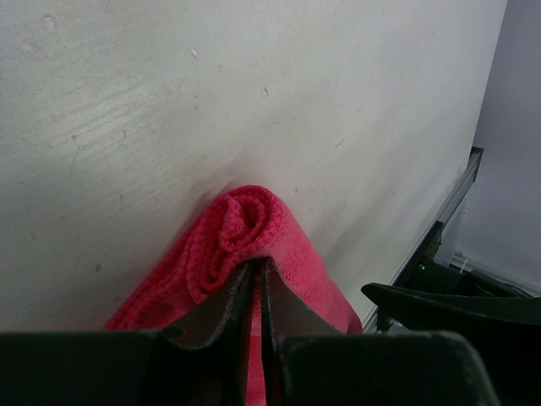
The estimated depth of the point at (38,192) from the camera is 0.096 meters.
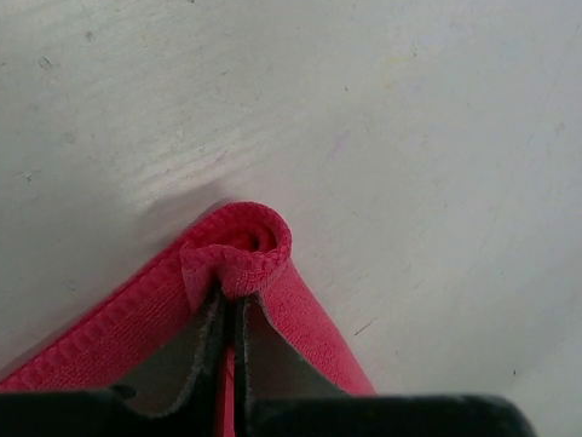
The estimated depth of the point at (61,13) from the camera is 0.113 meters.
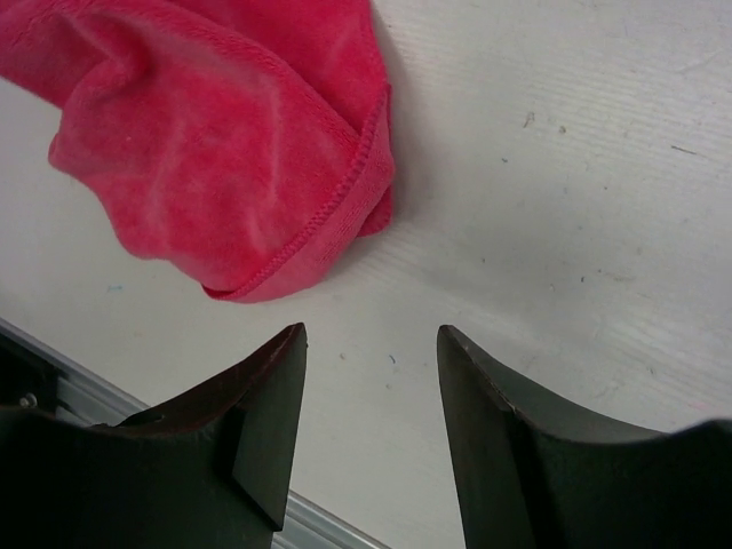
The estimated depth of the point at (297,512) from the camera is 0.308 meters.
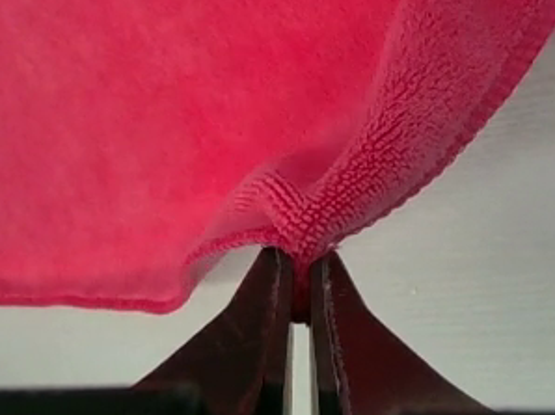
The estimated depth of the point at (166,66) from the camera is 0.268 meters.
